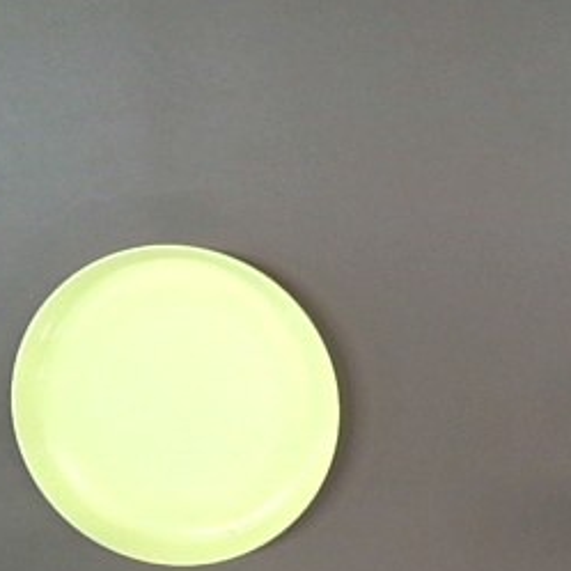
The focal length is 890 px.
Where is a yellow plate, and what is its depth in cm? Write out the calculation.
Location: (173, 374)
Edges: (12, 404), (338, 404)
Apparent size = 338 - 12 = 326 px
Actual size ~ 18.7 cm
Depth = focal length * actual size / apparent size = 890 * 18.7 / 326 = 51.1 cm
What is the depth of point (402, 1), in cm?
47.4
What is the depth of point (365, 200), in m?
0.494
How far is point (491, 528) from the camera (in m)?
0.527
